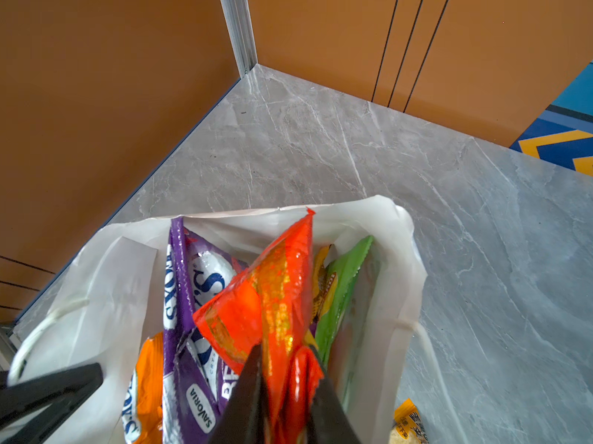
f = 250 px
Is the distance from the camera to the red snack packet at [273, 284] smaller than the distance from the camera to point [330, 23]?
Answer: Yes
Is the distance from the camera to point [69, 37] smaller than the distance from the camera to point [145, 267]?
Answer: No
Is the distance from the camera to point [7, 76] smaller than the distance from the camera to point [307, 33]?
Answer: Yes
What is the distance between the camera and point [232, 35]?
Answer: Roughly 0.578 m
